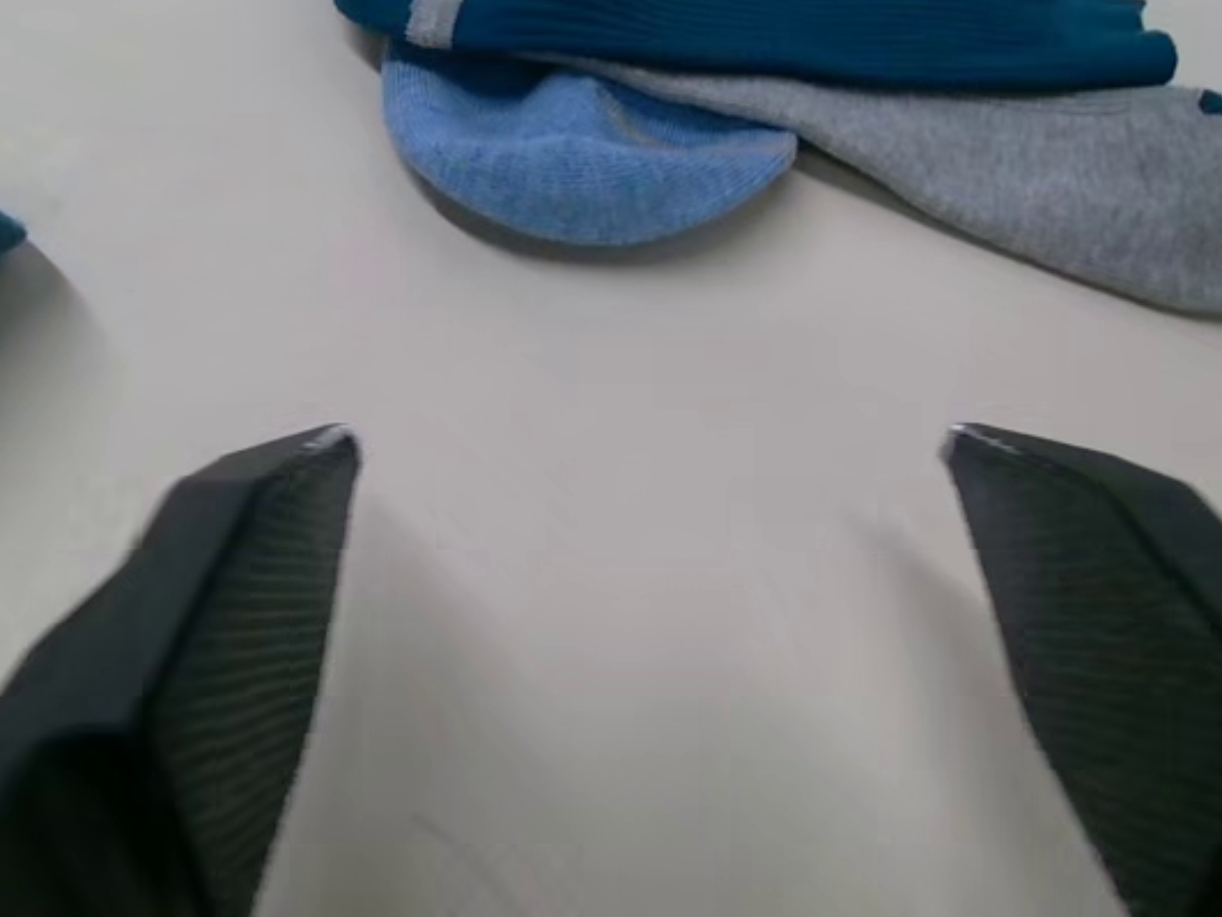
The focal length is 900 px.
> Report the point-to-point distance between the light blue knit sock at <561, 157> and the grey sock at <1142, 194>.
Around 0.120 m, point to point.
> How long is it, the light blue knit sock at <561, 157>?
Around 0.066 m, longest side.
